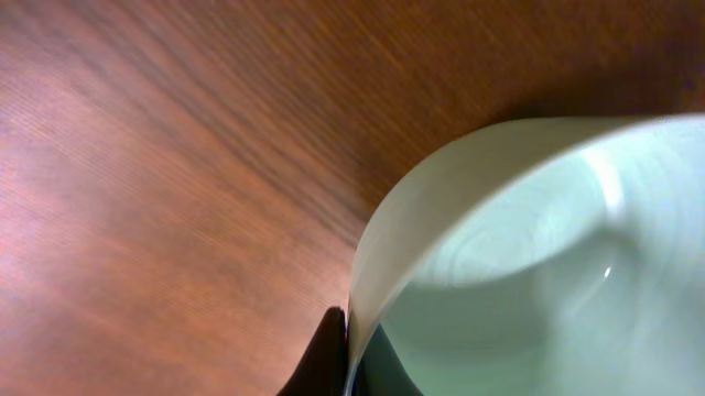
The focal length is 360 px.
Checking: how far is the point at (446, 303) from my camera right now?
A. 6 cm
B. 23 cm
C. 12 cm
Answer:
C
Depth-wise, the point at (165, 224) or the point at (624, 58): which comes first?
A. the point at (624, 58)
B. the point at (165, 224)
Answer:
A
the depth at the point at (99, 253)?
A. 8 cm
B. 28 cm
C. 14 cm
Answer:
C
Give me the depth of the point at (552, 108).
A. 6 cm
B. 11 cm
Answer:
B
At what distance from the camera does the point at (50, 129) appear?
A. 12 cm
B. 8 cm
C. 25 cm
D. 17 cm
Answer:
A
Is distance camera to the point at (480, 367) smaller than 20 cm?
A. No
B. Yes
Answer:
B
